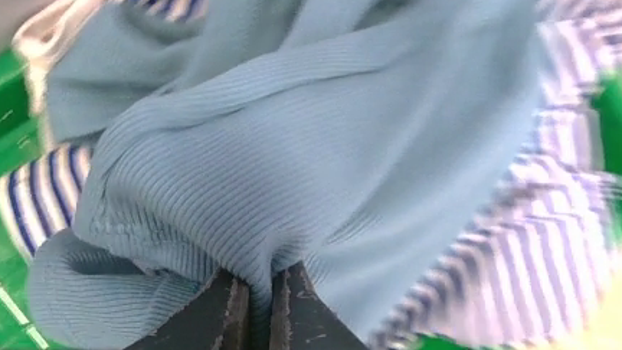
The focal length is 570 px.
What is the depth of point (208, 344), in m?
0.08
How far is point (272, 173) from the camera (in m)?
0.14
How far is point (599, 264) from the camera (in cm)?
26.4
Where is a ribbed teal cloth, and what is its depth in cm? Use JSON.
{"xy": [331, 123], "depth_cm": 15.6}
